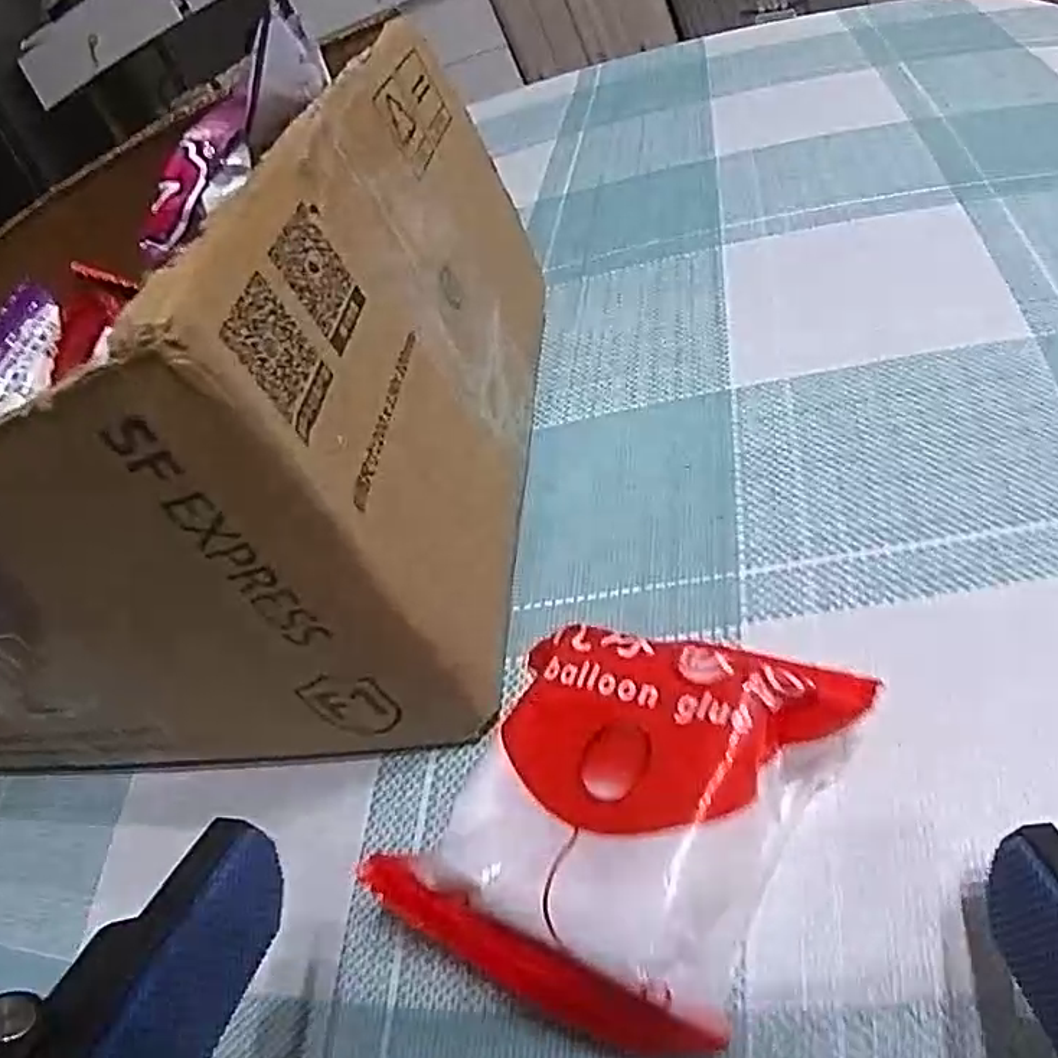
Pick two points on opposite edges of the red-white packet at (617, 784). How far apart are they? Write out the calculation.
Physical size ≈ 6.0 cm
Edge pixels: (524, 1001), (679, 641)
Size in pixels = √((679 - 524)² + (1001 - 641)²) = 392 px
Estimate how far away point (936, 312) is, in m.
0.214
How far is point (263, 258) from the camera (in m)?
0.118
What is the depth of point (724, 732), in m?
0.124
